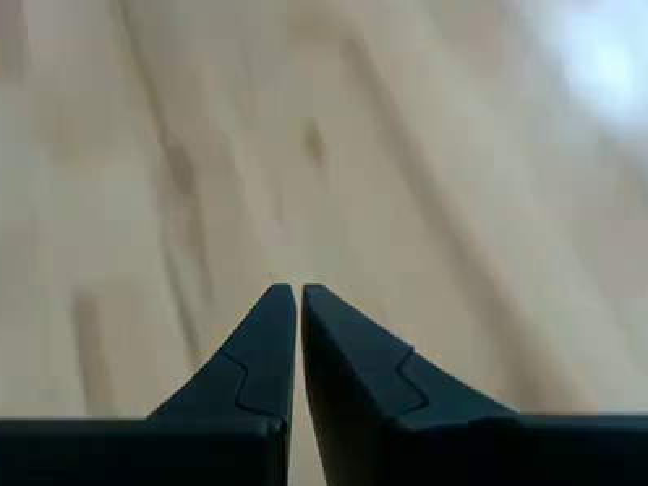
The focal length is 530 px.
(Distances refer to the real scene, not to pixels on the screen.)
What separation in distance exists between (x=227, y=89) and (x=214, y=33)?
42 millimetres

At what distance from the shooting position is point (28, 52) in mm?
268

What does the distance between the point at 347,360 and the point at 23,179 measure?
0.222 metres

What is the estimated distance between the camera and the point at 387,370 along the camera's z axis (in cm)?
7.2

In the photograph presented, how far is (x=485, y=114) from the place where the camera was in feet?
0.931

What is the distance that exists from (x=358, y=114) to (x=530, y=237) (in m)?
0.101

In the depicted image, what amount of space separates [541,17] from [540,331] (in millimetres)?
192

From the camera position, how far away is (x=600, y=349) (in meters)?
0.237

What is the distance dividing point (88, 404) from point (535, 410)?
0.580 ft

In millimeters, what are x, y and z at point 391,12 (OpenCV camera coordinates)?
(38, -135, 309)

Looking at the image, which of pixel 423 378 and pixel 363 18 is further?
pixel 363 18

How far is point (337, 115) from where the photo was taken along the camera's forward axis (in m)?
0.273

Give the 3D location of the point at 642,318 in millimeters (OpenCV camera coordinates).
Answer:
(135, 32, 245)

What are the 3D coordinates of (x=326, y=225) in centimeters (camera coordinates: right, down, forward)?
(0.0, -0.8, 24.5)

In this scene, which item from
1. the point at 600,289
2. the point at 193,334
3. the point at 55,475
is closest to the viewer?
the point at 55,475

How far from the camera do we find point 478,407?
6.5 centimetres

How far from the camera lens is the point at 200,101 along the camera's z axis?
0.267 metres

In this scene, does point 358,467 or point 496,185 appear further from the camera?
point 496,185

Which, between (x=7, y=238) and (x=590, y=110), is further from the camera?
(x=590, y=110)

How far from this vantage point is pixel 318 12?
304 mm

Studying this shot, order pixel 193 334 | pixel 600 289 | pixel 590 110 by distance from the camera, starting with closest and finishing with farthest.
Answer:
1. pixel 193 334
2. pixel 600 289
3. pixel 590 110

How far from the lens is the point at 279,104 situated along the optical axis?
0.272 m

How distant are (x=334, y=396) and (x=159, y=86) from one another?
231 mm
